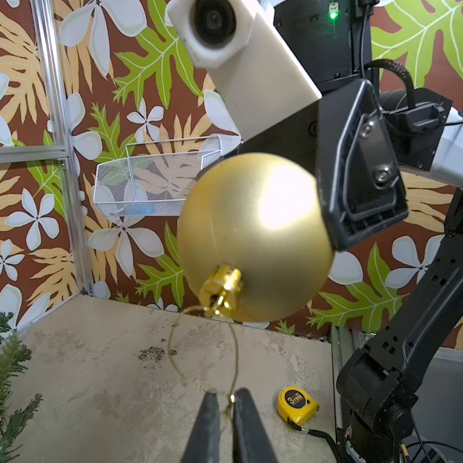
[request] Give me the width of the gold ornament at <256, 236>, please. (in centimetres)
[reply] 4.6 cm.
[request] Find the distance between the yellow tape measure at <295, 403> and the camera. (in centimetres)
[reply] 48.4 cm.
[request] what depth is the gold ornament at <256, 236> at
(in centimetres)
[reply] 8.4 cm.
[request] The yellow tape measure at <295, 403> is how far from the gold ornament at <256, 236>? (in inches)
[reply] 19.1 in.
